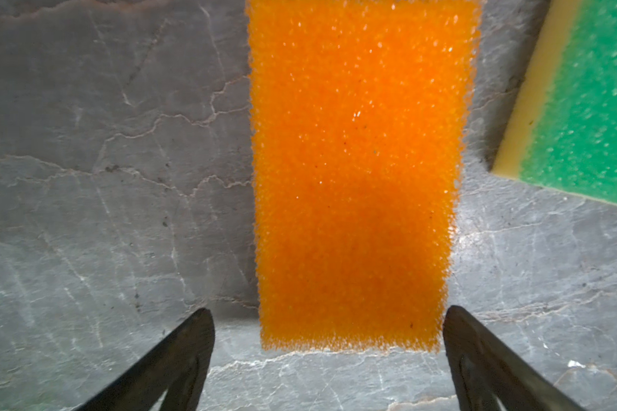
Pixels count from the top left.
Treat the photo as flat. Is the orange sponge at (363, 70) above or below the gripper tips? above
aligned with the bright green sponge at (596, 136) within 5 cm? no
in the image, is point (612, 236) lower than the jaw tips no
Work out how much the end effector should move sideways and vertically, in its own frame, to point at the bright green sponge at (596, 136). 8.7 cm right / 6.4 cm up
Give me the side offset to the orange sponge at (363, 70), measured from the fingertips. 1.2 cm right
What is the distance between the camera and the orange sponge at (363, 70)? about 7.8 cm
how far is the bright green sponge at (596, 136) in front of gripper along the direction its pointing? about 1.6 cm
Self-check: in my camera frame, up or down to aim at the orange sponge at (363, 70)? up
